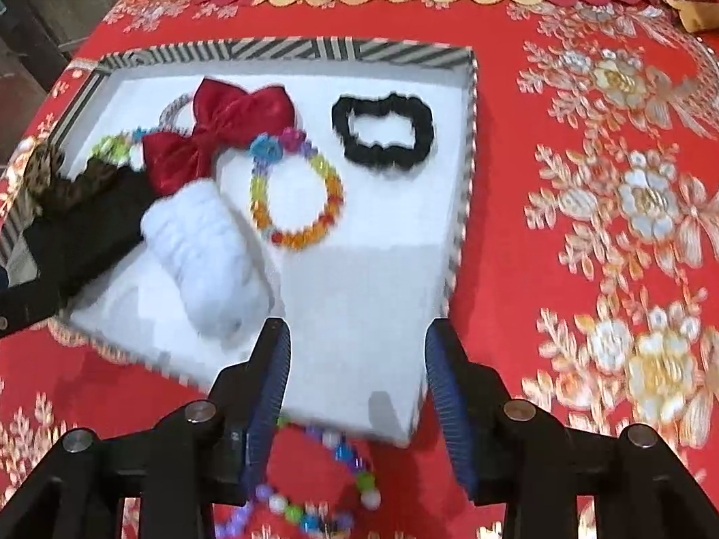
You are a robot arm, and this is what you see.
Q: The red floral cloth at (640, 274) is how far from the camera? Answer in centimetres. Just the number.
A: 19.7
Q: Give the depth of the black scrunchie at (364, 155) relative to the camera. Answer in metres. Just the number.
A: 0.246
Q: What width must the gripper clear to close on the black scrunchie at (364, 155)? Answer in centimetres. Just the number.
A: 5.8
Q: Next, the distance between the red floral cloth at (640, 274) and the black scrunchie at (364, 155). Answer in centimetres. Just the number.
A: 17.8
